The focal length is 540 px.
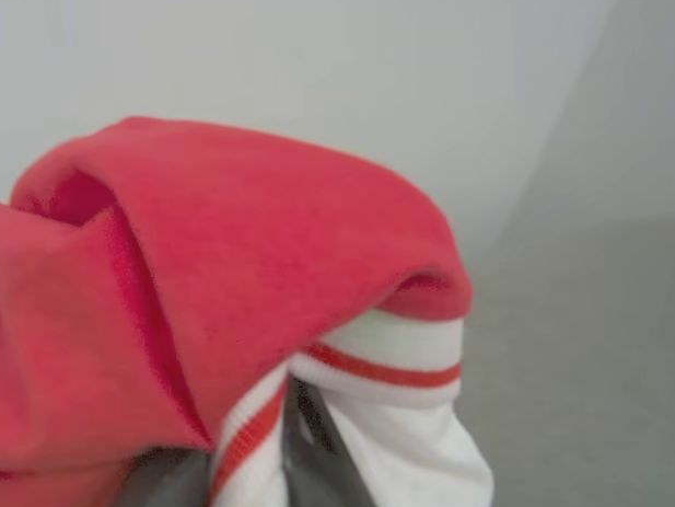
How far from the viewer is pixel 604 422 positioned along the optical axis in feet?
1.220

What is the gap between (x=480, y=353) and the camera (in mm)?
400

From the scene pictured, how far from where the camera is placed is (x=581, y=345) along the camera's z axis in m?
0.431

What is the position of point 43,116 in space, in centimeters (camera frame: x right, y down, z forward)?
(-18.6, -8.8, 32.1)

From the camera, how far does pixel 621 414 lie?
0.380 m

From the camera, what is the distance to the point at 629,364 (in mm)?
423

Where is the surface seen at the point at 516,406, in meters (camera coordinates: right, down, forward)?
(0.116, 0.101, 0.367)

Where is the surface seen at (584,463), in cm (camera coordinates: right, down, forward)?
(14.7, 12.7, 34.0)

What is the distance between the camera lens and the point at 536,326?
17.24 inches

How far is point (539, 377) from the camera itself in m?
0.394

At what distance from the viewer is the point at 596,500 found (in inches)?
12.61

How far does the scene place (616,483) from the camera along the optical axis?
33.3 cm
